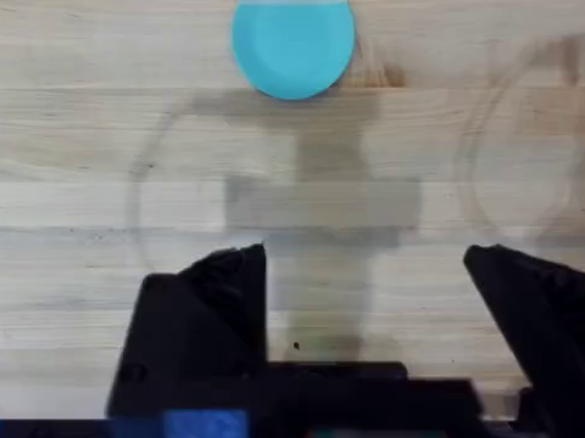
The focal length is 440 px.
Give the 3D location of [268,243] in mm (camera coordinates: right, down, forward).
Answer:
(-25, 26, 459)

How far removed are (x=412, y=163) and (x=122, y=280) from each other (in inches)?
12.70

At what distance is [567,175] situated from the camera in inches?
18.10

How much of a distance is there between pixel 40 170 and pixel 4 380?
9.49 inches

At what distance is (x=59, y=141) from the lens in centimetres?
43.1

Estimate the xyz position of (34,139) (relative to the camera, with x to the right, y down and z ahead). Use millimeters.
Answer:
(-257, -80, 429)

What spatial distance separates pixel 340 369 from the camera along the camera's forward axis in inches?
19.00

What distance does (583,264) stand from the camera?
1.567ft

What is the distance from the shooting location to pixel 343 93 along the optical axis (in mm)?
435

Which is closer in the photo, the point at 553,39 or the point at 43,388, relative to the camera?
the point at 553,39

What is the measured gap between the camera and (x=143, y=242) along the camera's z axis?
0.453 m

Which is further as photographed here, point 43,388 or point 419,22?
point 43,388

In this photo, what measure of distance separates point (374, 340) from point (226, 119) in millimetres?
280

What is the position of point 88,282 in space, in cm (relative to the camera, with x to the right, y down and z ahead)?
(-21.7, 6.8, 45.8)

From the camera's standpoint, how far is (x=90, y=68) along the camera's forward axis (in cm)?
42.0

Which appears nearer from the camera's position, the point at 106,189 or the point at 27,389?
the point at 106,189

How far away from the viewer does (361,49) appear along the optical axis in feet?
1.407

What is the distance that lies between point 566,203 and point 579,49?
0.148m

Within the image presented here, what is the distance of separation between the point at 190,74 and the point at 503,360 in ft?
1.458

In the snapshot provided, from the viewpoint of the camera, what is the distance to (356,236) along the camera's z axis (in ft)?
1.516

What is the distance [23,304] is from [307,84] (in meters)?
0.376
